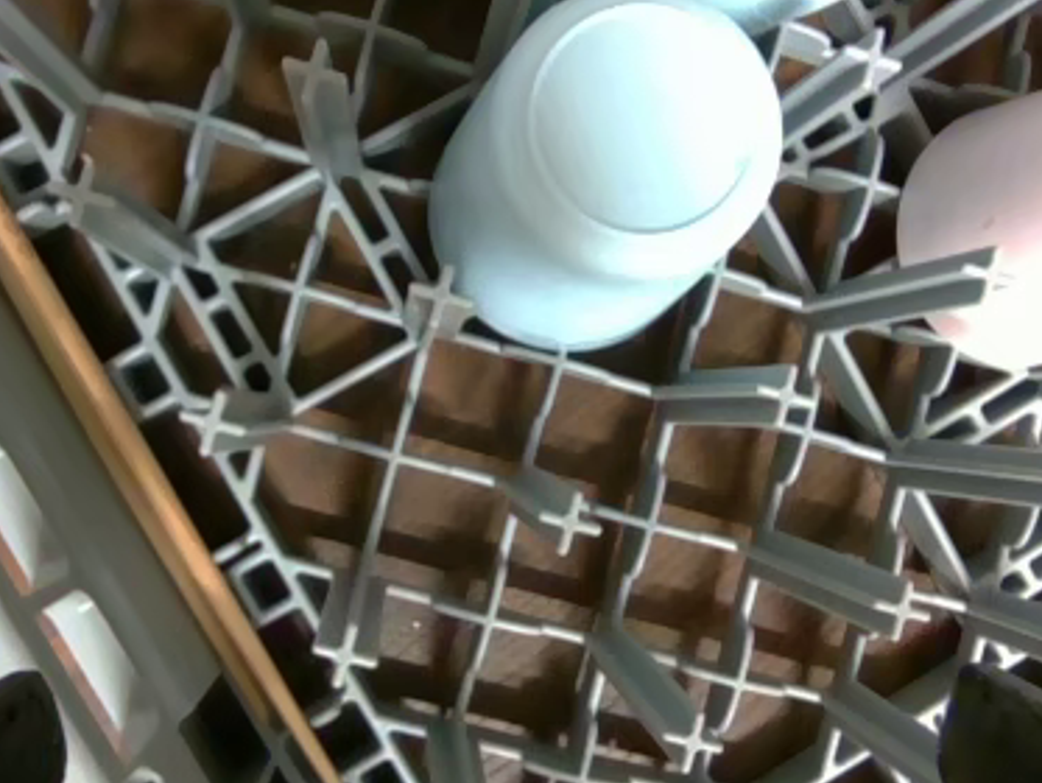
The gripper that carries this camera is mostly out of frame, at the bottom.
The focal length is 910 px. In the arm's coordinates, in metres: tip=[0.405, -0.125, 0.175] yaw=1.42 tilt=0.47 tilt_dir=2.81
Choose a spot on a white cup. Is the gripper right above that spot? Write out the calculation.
White cup: pixel (604, 180)
Going straight down, the gripper lands at: (428, 552)
Offset right in the image: about 0.028 m
Offset up in the image: about 0.081 m
Image right, in the arm's axes = (cos(yaw), sin(yaw)) = (cos(1.42), sin(1.42)) = (0.150, 0.989)
Image up, in the arm's axes = (-sin(yaw), cos(yaw)) = (-0.989, 0.150)
Move = offset right * image right + offset up * image up = 0.028 * (0.150, 0.989) + 0.081 * (-0.989, 0.150) = (-0.076, 0.040) m
Target = tip + move = (0.405, -0.125) + (-0.076, 0.040) = (0.329, -0.085) m
Distance to move = sqrt((-0.076)^2 + 0.040^2) = 0.086 m
Lined up (within 0.02 m)? 0.086 >= 0.02, so no
